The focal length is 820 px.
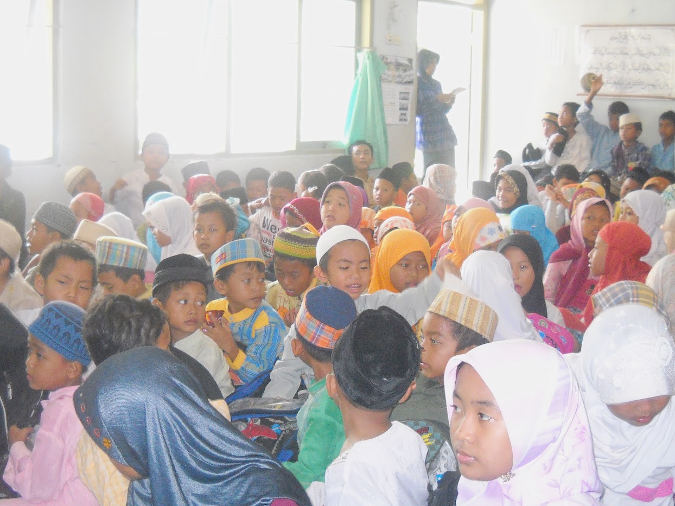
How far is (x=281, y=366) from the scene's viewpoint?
267cm

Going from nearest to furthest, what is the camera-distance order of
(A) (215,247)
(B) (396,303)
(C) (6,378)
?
(C) (6,378), (B) (396,303), (A) (215,247)

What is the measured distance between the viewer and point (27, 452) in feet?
7.32

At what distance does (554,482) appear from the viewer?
1363 millimetres

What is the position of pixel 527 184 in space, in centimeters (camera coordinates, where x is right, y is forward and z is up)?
(133, 567, 48)

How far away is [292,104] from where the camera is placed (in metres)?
7.72

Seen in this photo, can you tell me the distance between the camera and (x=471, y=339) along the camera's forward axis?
2307mm

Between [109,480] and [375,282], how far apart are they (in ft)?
6.04

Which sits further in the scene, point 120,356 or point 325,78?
point 325,78

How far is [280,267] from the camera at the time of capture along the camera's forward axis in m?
3.47

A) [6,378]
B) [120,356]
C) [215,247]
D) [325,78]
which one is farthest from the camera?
[325,78]

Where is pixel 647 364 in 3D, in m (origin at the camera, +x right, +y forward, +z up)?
(0.69, 1.79, -0.25)

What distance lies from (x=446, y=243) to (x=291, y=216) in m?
0.88

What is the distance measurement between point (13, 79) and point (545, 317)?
4.59 metres

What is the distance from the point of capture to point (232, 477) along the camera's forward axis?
1.55 metres

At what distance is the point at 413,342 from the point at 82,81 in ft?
16.7

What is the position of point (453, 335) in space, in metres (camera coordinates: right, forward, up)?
(0.33, 2.29, -0.23)

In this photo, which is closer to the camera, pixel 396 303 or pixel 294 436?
pixel 294 436

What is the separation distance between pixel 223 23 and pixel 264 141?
113cm

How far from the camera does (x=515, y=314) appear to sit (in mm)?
2761

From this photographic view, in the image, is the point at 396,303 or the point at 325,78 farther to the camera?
the point at 325,78

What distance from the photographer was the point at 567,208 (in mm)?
6192

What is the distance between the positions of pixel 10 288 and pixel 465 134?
7180 millimetres
